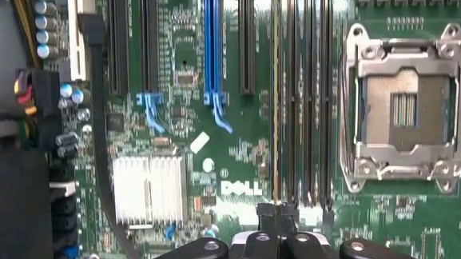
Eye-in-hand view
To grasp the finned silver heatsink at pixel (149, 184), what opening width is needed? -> 4.6 cm
